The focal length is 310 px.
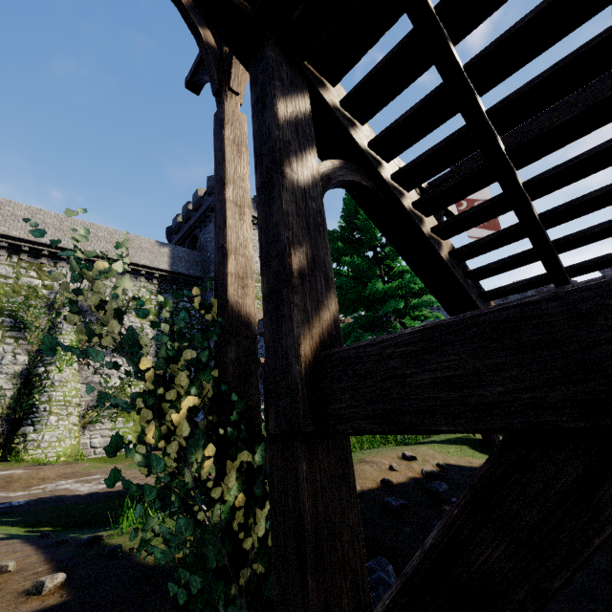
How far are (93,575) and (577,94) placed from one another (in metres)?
10.7

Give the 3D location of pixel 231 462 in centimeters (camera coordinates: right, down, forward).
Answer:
(-53, 112, 220)

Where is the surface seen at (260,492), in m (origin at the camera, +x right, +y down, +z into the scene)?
(-0.35, 1.42, 2.33)

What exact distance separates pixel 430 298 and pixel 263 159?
7629 mm

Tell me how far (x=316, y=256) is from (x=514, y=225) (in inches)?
94.6

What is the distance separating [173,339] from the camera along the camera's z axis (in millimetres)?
2248

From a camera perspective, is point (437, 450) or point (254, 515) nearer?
point (254, 515)

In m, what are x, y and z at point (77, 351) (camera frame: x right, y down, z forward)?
(-1.61, 0.32, 2.15)

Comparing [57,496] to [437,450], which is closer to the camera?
[437,450]

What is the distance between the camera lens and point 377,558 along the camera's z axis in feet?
8.36

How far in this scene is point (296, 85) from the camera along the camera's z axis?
2.33m

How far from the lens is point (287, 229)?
1.76 m

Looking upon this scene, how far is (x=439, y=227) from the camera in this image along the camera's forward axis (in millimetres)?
3260

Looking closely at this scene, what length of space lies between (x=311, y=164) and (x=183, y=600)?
320 centimetres

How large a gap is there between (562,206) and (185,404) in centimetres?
361

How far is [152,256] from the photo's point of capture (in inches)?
990

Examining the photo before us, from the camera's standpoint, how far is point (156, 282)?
82.2 feet

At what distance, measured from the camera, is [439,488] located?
405cm

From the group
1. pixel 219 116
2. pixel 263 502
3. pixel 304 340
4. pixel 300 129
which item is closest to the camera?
pixel 304 340

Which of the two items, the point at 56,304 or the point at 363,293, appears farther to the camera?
the point at 56,304

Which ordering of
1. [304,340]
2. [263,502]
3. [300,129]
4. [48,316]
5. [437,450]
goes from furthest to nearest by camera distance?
1. [48,316]
2. [437,450]
3. [263,502]
4. [300,129]
5. [304,340]

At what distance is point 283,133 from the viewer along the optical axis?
201 centimetres

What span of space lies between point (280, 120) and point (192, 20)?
3.30 m
